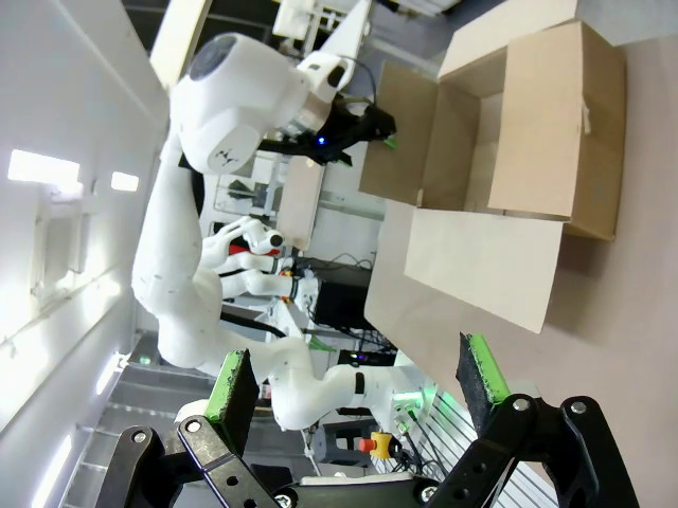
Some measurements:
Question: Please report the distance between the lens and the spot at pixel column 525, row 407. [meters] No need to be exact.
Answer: About 0.09m

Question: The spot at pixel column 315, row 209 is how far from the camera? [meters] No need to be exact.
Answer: About 1.88m

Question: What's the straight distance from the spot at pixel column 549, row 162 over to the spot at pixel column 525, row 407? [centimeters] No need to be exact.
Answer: About 37cm

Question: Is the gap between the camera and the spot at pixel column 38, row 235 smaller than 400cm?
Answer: Yes

